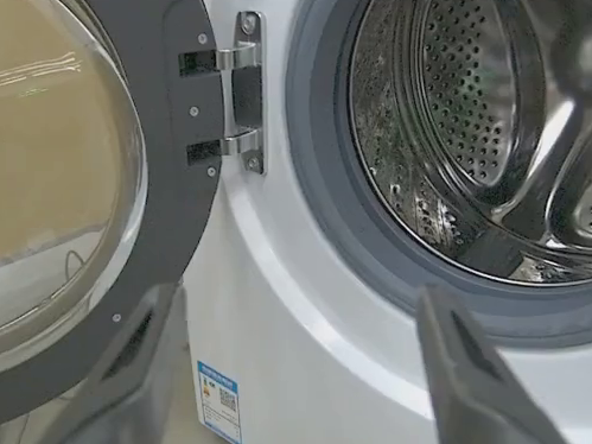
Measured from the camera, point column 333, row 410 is 58 centimetres away.
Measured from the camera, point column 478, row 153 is 82 centimetres away.
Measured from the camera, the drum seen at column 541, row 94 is 74 centimetres away.
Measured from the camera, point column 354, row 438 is 57 centimetres away.
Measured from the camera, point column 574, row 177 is 75 centimetres away.
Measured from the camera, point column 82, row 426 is 8 centimetres away.
